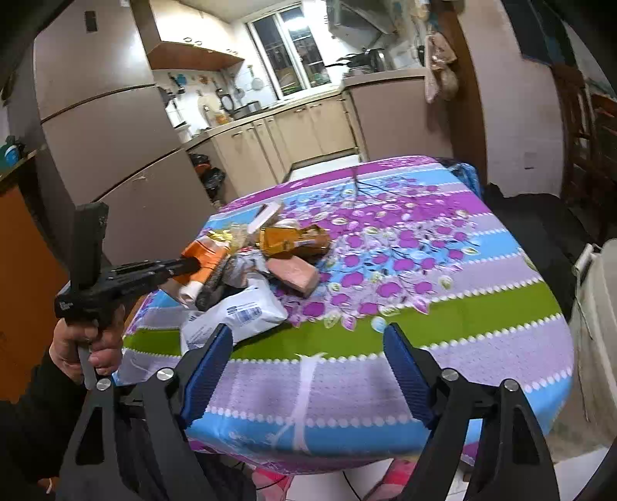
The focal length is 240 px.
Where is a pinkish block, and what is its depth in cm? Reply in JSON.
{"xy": [294, 273], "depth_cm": 24.5}
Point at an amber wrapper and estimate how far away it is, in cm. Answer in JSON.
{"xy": [289, 239], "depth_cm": 26.4}
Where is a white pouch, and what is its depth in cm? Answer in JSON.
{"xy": [239, 312], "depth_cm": 21.5}
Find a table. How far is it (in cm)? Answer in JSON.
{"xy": [481, 301], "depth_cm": 17.5}
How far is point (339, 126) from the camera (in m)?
2.353
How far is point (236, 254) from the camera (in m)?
0.268
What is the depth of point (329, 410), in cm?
15.6
